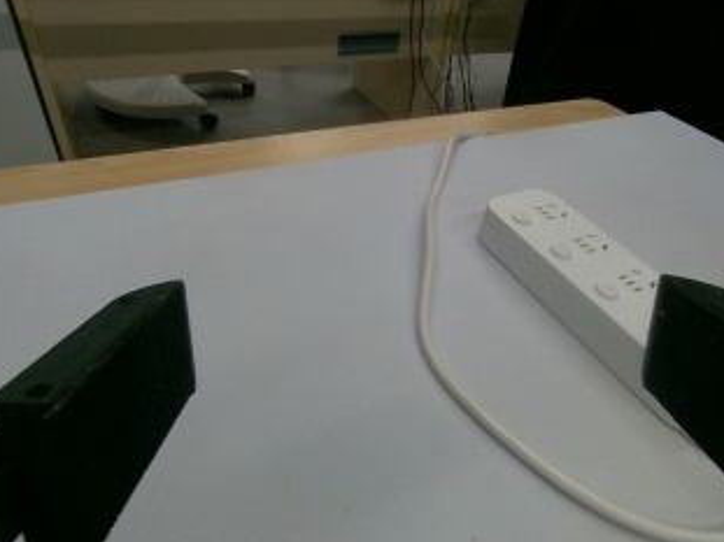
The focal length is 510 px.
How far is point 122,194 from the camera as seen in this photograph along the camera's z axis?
400 millimetres

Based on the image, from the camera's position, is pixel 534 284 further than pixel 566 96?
No

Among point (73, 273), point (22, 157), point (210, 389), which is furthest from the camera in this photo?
point (22, 157)

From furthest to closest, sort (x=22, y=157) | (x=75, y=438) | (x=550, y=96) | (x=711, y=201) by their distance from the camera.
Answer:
(x=550, y=96), (x=22, y=157), (x=711, y=201), (x=75, y=438)

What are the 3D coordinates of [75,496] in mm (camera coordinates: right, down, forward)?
(-36, 29, 64)

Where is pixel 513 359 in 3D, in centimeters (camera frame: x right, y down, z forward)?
(9.2, 5.4, 30.5)

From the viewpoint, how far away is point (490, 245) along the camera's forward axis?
14.98 inches

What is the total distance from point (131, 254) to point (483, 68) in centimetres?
159.9

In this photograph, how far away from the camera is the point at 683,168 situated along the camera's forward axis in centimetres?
52.3

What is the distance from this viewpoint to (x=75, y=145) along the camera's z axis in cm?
145.4

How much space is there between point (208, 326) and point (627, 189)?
0.402 metres

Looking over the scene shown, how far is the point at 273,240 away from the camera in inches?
14.60

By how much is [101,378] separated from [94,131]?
1.881m

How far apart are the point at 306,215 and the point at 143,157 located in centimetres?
19.1

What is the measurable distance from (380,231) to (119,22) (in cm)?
115.4

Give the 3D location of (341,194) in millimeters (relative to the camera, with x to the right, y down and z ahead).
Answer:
(-17, -64, 425)

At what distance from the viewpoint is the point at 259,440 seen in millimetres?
251

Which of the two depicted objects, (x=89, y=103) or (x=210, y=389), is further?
(x=89, y=103)

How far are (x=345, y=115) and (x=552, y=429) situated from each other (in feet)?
5.951

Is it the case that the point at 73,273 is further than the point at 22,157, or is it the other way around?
the point at 22,157

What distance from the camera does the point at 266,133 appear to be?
5.822 feet

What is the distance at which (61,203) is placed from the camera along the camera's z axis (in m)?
0.383

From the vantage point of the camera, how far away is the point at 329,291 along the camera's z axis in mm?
335
